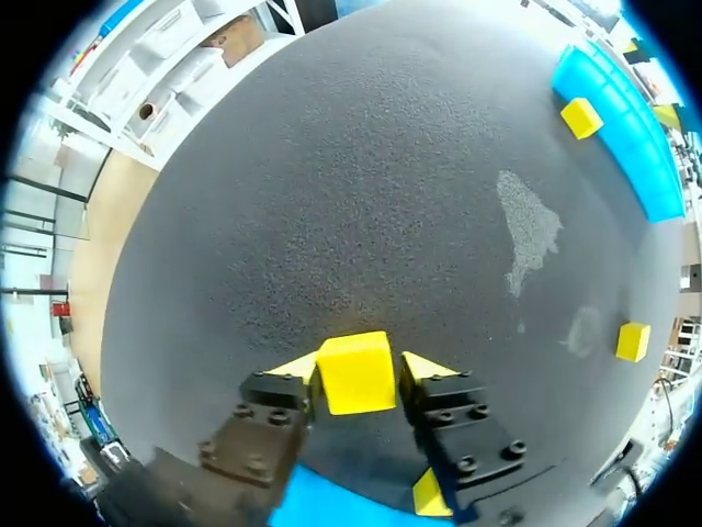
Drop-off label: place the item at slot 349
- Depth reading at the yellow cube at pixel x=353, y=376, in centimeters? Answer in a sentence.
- I'd estimate 8.6 cm.
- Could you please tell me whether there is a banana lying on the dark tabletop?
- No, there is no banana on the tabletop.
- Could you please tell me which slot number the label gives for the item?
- Slot 349
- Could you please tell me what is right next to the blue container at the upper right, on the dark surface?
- A yellow cube is next to the blue container.
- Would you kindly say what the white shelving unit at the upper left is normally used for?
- Storing and organising things
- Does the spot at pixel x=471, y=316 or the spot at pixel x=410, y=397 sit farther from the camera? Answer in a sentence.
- That's the spot at pixel x=471, y=316.
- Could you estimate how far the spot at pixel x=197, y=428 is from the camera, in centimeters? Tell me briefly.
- Depth: 11.9 cm.
